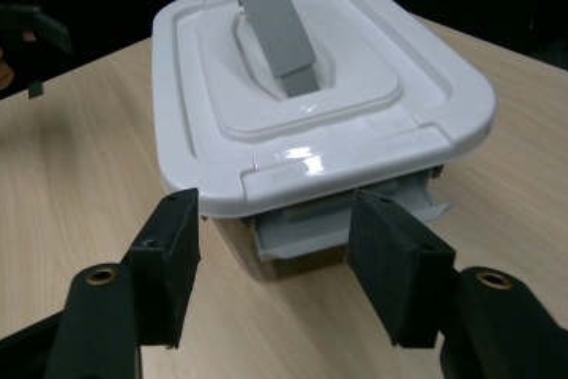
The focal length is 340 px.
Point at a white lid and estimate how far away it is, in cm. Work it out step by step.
Position in the image: (270, 150)
Edge pixels: (155, 108), (494, 108)
Size in the image = 494 - 155 = 339 px
True size ≈ 17.2 cm
Distance = focal length × true size / size in the image = 340 × 17.2 / 339 = 17.3 cm
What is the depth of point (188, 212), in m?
0.089
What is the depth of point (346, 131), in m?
0.168
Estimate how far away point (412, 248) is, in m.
0.070
